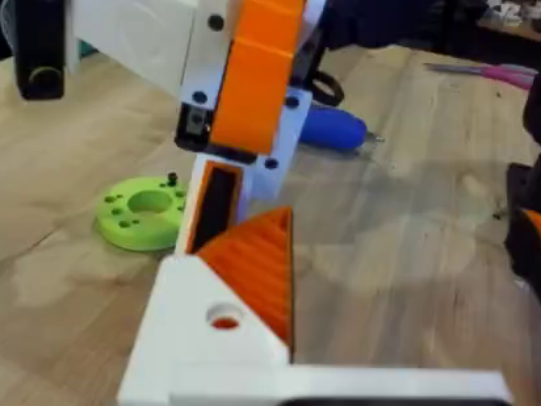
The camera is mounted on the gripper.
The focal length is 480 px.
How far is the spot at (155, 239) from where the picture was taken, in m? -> The depth is 0.395 meters.
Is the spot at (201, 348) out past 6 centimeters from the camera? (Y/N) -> Y
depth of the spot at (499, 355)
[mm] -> Close to 342 millimeters.
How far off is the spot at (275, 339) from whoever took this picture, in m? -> 0.104 meters from the camera.
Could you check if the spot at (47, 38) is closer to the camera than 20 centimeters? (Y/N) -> N
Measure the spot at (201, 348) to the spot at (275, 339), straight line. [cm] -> Looks like 1.6 centimeters.
